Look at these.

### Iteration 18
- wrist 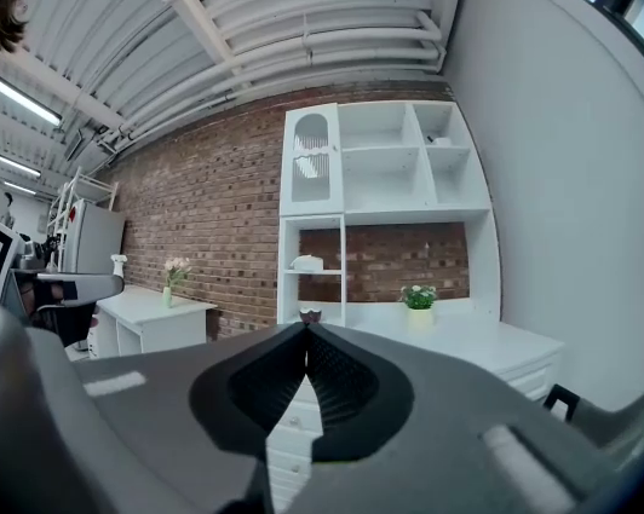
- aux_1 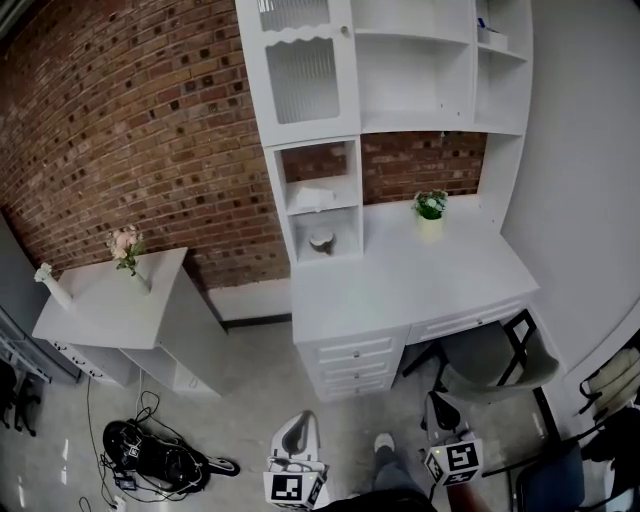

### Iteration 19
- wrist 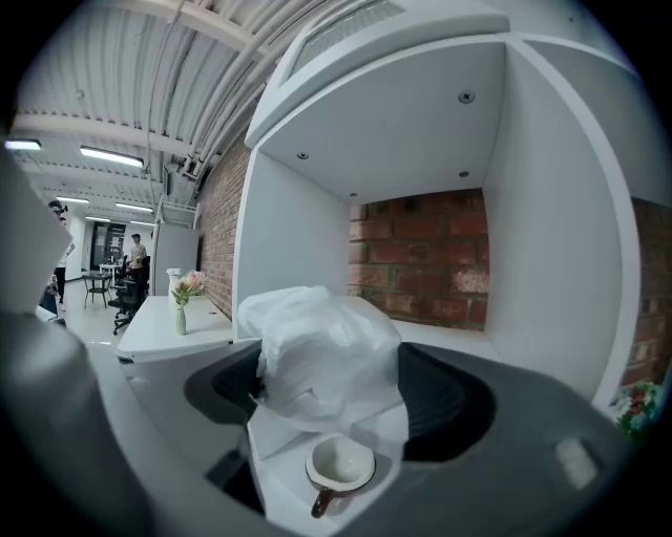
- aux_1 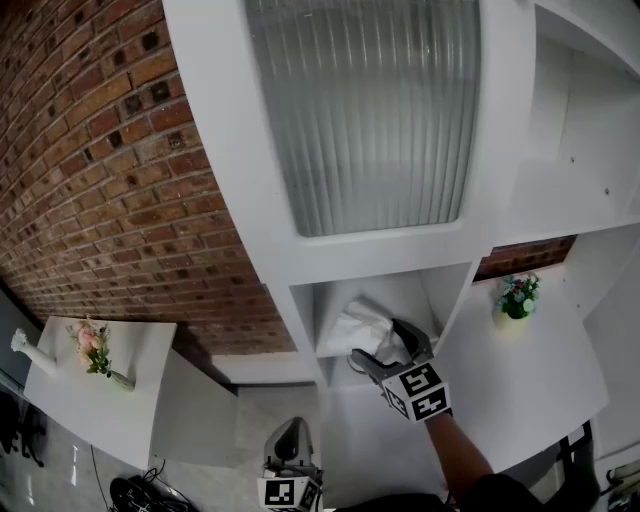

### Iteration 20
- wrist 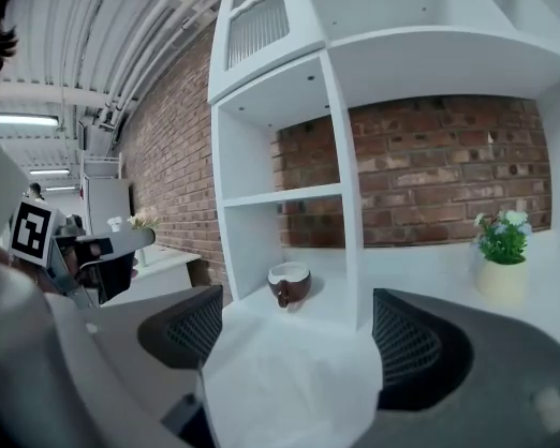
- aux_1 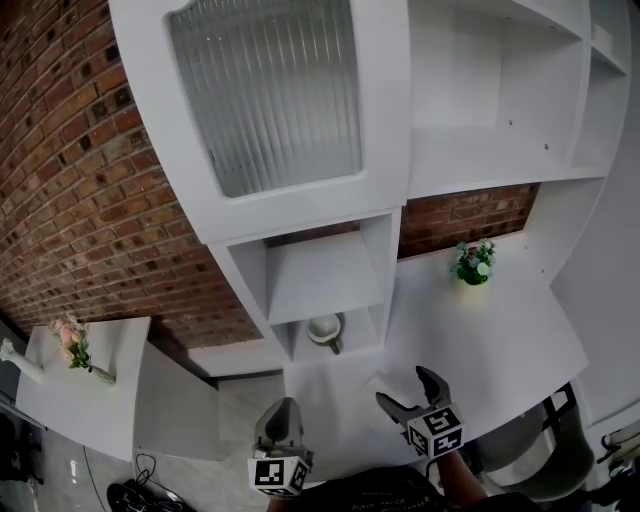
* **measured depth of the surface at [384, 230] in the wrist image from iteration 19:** 37.1 centimetres
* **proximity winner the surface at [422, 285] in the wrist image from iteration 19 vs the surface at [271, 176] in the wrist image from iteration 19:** the surface at [271, 176] in the wrist image from iteration 19
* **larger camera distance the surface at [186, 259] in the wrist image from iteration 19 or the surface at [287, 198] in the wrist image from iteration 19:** the surface at [186, 259] in the wrist image from iteration 19
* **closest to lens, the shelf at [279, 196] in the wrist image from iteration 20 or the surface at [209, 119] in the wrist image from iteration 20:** the shelf at [279, 196] in the wrist image from iteration 20
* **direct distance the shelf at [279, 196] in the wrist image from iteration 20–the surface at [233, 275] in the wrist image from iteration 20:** 22.3 centimetres
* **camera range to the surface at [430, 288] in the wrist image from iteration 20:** 27.4 centimetres
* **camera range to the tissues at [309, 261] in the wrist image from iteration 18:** 76.9 centimetres
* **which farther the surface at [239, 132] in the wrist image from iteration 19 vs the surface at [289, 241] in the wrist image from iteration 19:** the surface at [239, 132] in the wrist image from iteration 19
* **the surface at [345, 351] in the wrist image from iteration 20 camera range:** 20.4 centimetres
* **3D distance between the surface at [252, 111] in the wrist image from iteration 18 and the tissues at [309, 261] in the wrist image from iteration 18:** 147.2 centimetres
